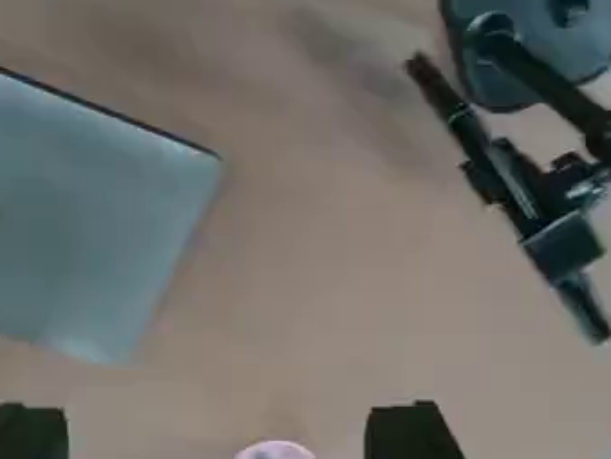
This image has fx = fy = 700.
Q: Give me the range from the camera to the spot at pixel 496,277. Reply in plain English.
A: The spot at pixel 496,277 is at a depth of 62.8 cm.
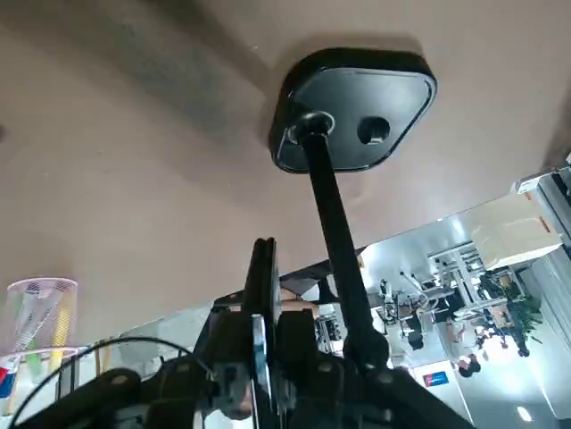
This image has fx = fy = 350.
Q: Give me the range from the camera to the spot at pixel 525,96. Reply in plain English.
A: The spot at pixel 525,96 is at a depth of 33.4 cm.
